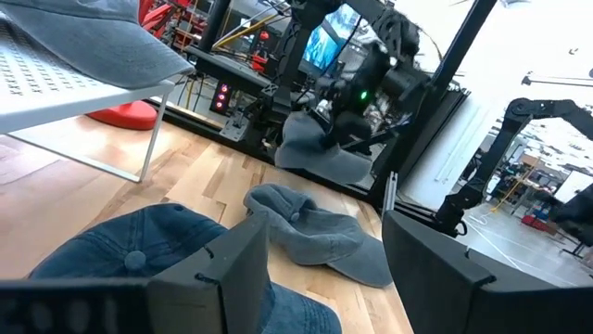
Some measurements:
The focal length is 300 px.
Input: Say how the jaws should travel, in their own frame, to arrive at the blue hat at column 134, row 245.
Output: Left by 6.5 in, down by 4.2 in, forward by 5.6 in.
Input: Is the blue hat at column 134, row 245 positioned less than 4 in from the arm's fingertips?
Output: No.
